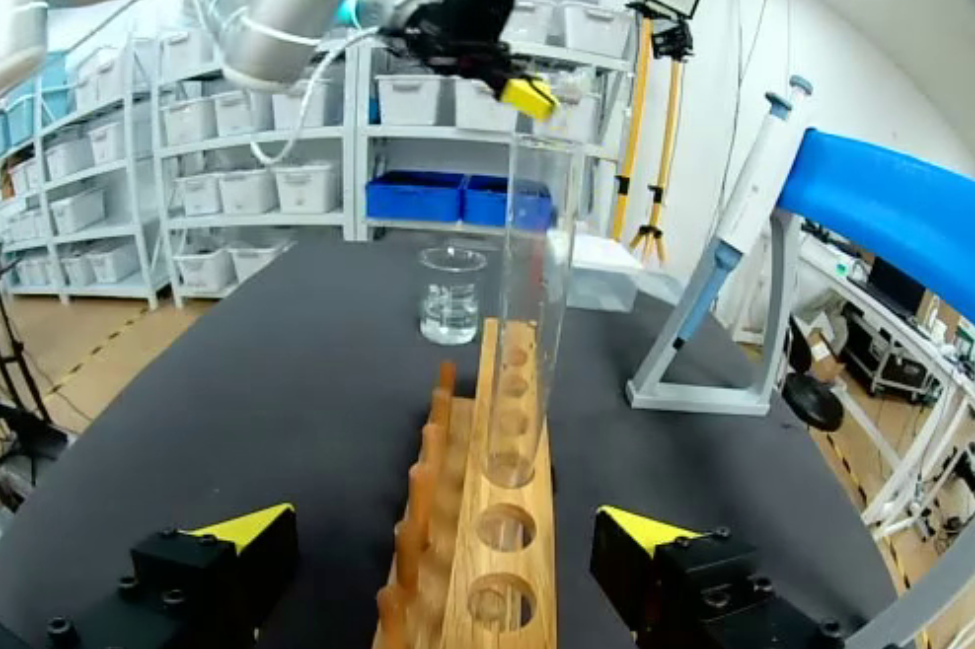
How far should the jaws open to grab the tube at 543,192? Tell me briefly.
Looks like 2 centimeters.
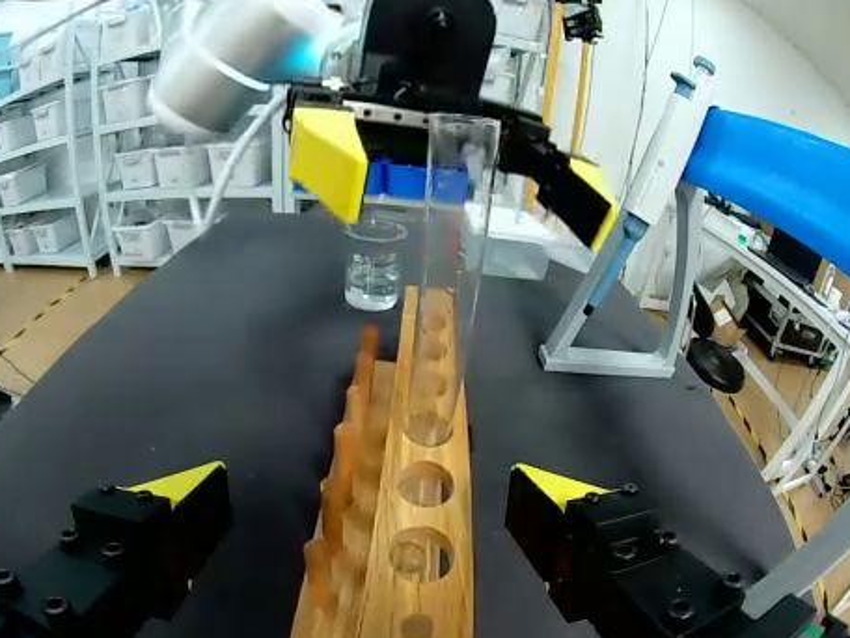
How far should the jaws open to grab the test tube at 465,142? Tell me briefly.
Looks like 2 centimeters.
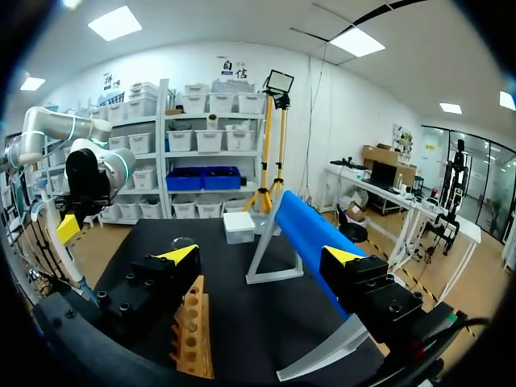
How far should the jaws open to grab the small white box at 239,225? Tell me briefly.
Looks like 10 centimeters.
